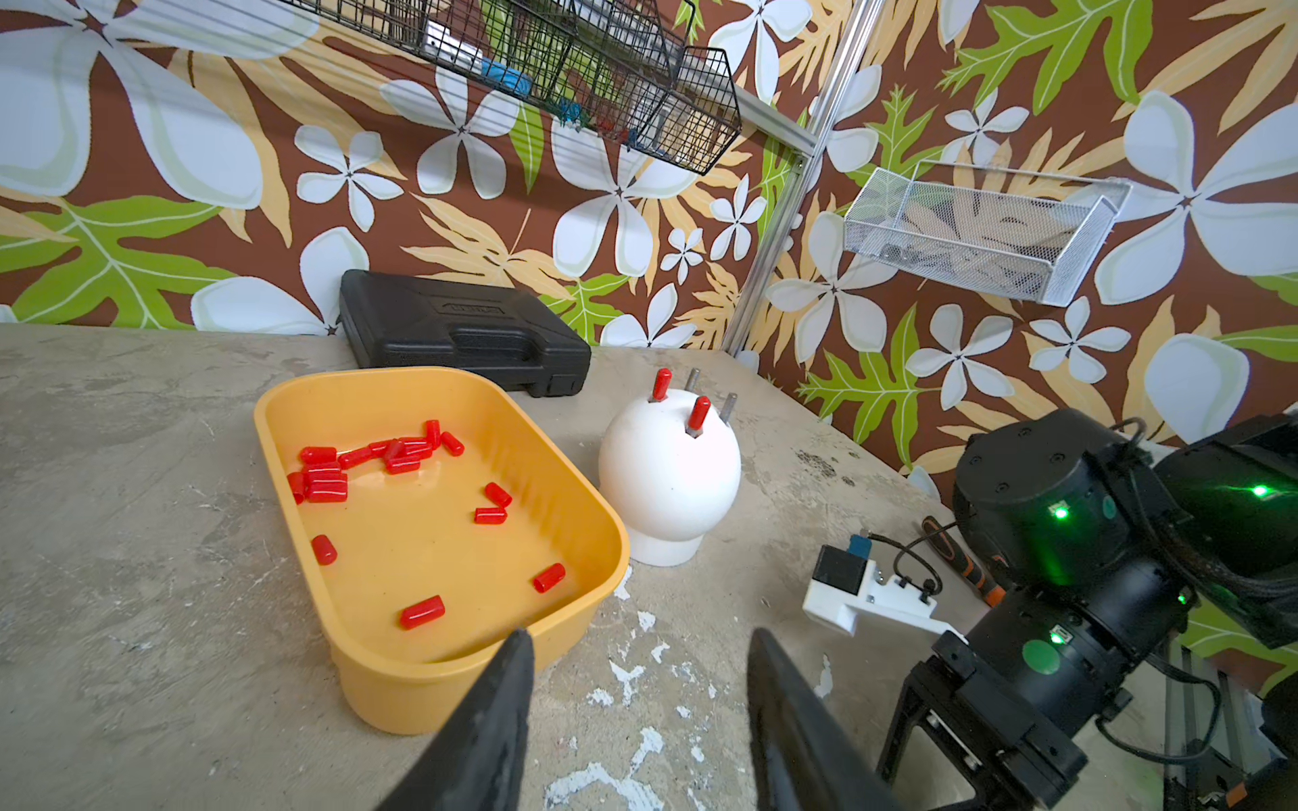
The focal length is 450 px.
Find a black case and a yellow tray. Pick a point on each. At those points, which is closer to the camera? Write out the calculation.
Black case: pixel (412, 322), depth ≈ 44.3 cm
Yellow tray: pixel (412, 545), depth ≈ 30.6 cm
Comparison: 30.6 < 44.3
Closer: yellow tray
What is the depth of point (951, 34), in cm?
67.9
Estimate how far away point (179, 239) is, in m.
0.426
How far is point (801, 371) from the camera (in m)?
0.898
